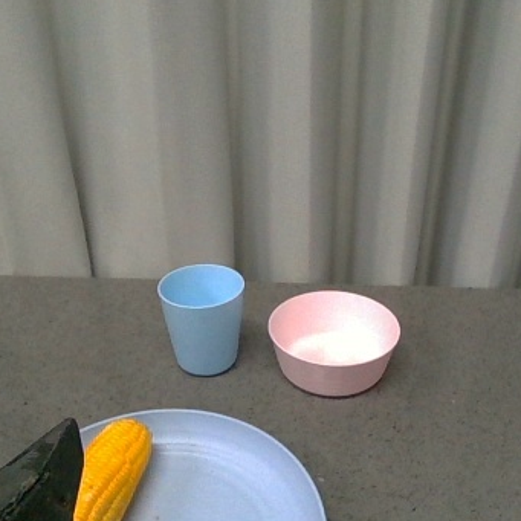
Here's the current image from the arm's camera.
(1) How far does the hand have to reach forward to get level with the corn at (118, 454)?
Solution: 0.234 m.
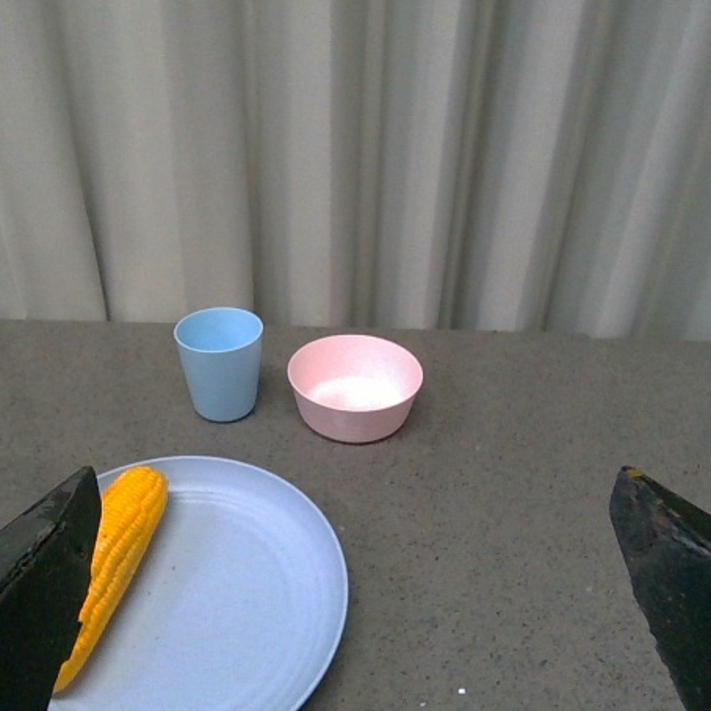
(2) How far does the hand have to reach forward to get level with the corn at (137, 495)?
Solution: 0.243 m.
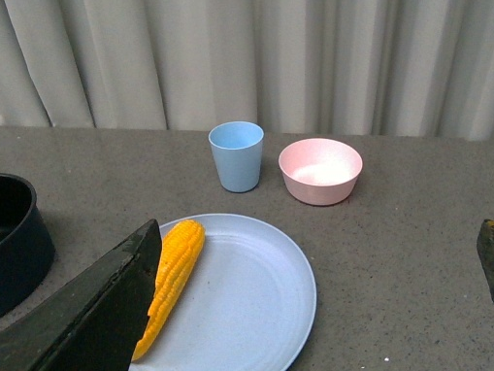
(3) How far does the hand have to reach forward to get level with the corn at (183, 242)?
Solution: 0.234 m.
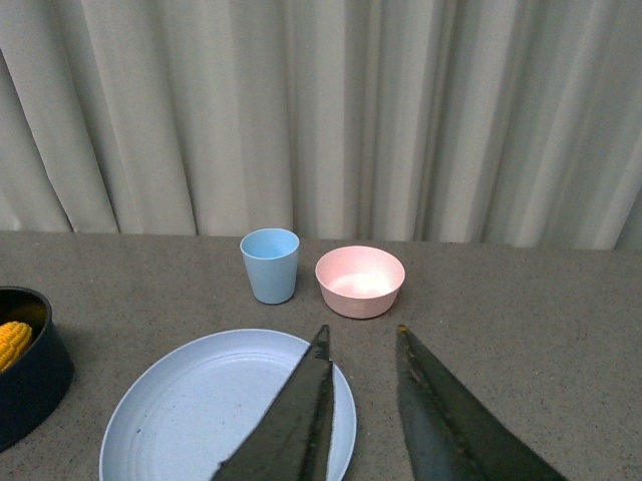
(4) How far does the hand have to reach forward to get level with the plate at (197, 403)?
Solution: 0.194 m.
